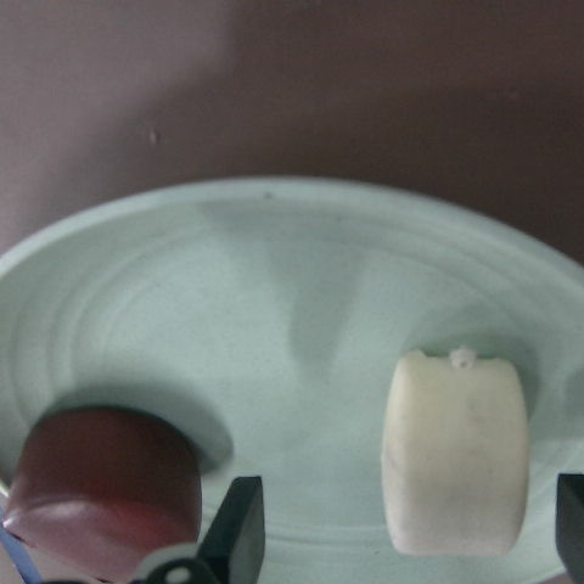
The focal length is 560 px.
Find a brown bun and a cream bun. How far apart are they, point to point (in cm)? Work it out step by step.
Brown bun: pixel (106, 486), depth ≈ 15.4 cm
Cream bun: pixel (455, 449), depth ≈ 13.7 cm
Gap in the image plane ≈ 9.4 cm
Depth gap = 15.4 - 13.7 = 1.7 cm
Straight-line distance = √(gap in the image plane² + depth gap²) = √(9.4² + 1.7²) = 9.6 cm
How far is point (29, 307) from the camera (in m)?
0.137
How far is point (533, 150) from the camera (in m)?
0.118
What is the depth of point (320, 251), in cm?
13.5
